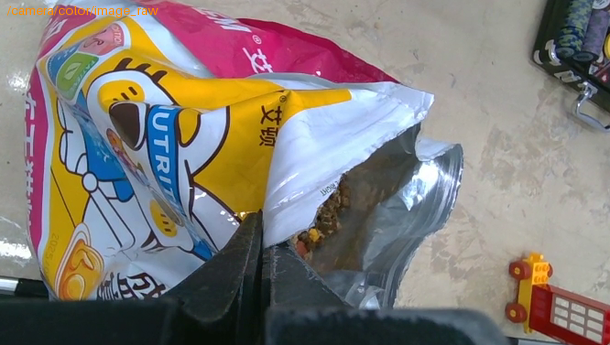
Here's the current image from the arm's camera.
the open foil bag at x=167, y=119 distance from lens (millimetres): 156
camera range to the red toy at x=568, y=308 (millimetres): 557
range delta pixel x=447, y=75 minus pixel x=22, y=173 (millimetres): 194
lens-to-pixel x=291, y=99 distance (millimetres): 144
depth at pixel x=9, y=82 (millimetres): 330
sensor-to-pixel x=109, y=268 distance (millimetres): 206
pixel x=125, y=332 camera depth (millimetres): 32
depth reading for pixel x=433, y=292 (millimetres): 553
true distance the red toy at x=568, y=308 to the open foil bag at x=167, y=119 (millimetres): 614
